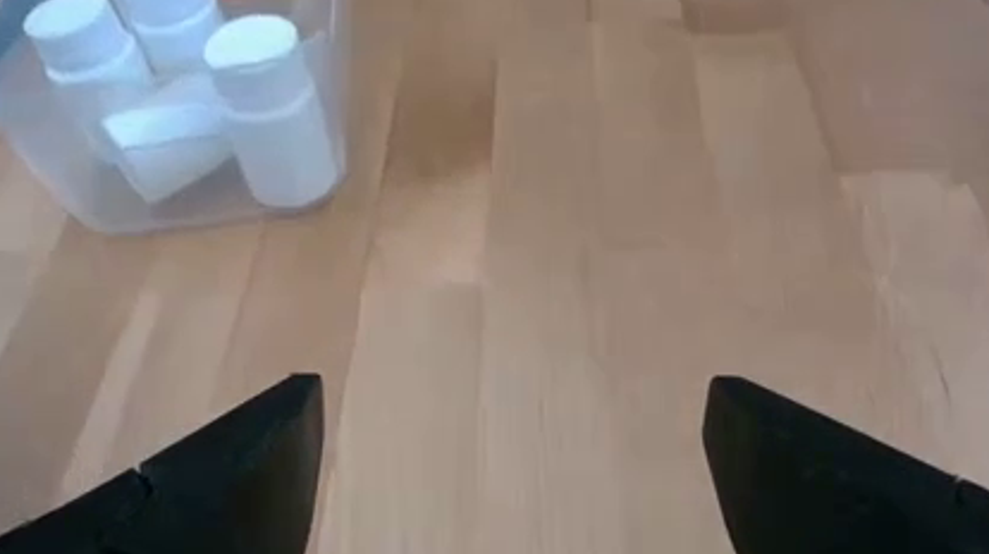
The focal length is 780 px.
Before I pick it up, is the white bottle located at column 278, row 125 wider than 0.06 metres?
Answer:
No
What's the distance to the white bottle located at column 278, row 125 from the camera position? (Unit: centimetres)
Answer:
30
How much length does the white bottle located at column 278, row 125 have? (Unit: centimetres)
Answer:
8
